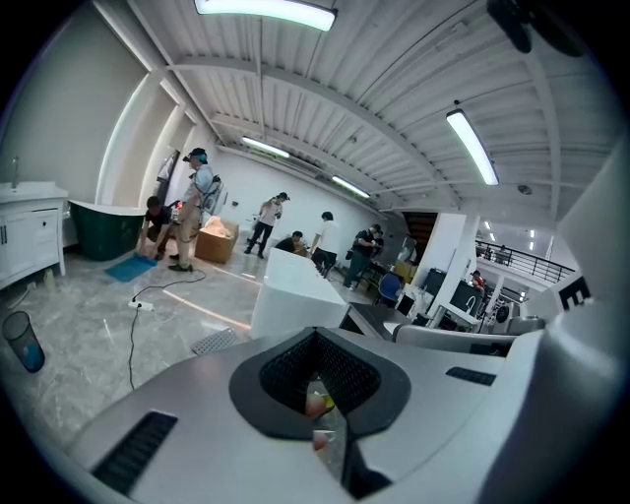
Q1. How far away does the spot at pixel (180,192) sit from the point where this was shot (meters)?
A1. 2.743

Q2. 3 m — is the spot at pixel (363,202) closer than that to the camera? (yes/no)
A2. No.

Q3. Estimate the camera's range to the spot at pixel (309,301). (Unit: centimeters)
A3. 117.6

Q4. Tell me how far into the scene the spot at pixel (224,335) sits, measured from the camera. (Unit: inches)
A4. 42.3

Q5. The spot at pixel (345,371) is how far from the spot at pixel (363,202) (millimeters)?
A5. 5335

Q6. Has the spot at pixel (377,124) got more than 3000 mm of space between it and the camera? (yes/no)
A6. No.

